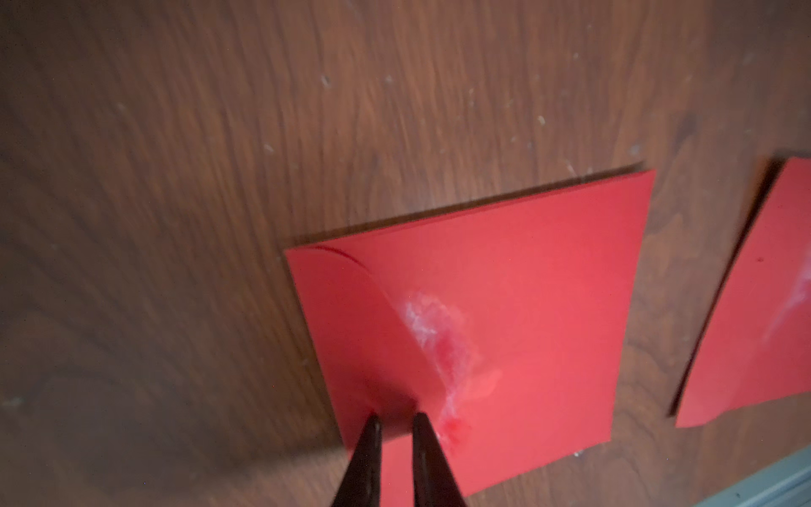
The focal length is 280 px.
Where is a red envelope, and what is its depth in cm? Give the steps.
Position in the image: (526, 306)
Endpoints: (325, 383), (627, 316)
Size in pixels = √((627 - 325)² + (383 - 316)²) = 309 px
Actual size ≈ 10.9 cm
Depth = focal length × actual size / size in pixels = 280 × 10.9 / 309 = 9.9 cm
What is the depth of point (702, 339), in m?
0.121
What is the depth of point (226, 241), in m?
0.069
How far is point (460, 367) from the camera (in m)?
0.094
